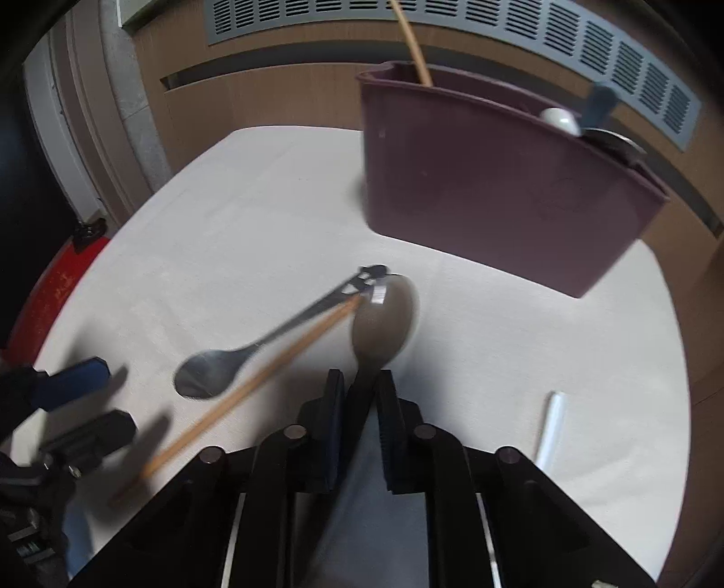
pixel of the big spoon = 385,317
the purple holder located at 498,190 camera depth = 122 mm
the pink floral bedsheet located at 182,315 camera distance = can't see any pink floral bedsheet
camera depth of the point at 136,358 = 131 mm
